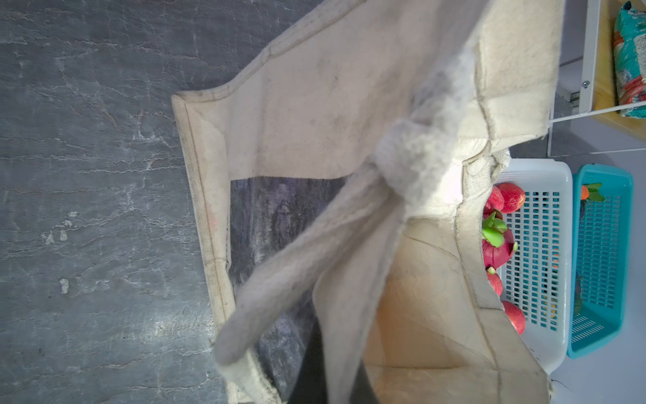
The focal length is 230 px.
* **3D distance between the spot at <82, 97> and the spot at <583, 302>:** 1.024 m.
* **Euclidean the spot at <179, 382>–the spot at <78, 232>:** 0.195 m.
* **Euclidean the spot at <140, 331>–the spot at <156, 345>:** 0.024 m.
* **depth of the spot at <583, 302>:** 0.576 m.
